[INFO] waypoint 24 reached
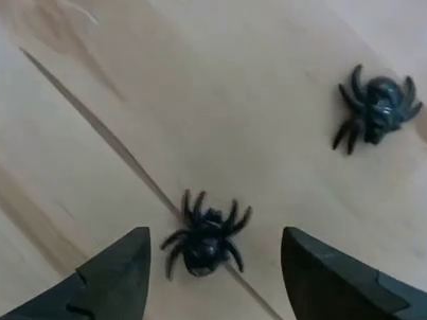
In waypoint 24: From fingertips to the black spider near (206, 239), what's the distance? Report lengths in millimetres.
9 mm

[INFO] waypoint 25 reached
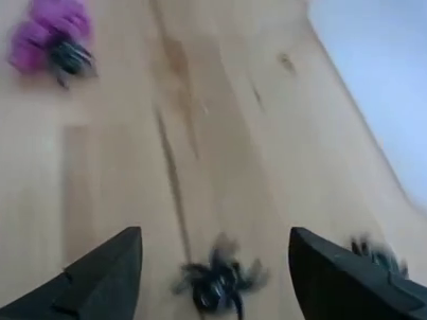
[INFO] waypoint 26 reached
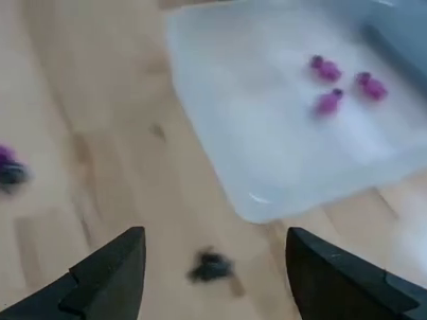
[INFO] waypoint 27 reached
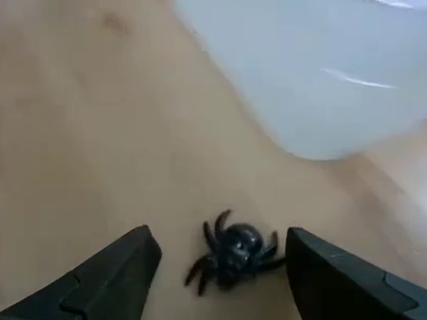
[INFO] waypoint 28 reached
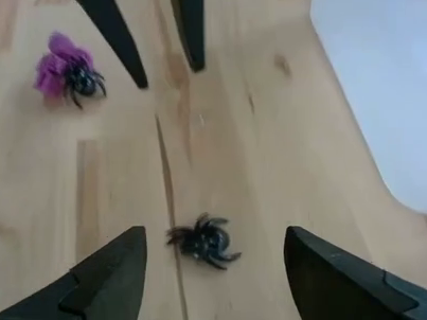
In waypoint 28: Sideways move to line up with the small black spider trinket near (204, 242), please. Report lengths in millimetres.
left by 4 mm

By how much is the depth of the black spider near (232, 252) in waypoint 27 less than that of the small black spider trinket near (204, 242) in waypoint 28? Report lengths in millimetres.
47 mm

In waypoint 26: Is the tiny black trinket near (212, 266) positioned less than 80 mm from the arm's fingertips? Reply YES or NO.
NO

